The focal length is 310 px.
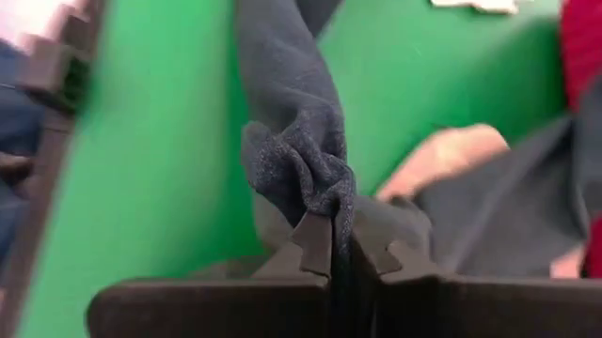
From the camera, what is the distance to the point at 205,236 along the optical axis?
1.004 ft

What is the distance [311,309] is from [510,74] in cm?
55.9

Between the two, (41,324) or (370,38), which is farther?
(370,38)

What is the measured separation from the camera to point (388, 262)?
64 millimetres

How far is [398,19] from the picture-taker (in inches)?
16.78

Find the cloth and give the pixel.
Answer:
(281, 65)

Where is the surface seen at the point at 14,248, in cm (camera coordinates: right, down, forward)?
(-24.9, 6.9, 26.4)

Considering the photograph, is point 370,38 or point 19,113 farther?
point 370,38

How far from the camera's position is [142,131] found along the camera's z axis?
310mm

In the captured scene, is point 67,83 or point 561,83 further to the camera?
point 561,83

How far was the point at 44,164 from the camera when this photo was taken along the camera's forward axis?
28.1 centimetres

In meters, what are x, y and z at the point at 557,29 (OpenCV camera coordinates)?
(0.433, -0.234, 0.506)

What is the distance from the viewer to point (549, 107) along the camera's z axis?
47.2cm

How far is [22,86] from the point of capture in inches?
9.40

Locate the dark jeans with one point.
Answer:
[315,188]

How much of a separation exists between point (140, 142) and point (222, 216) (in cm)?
11.2

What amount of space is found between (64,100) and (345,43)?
12.32 inches

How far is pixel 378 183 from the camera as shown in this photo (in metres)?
0.369

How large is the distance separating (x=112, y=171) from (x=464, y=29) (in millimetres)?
507
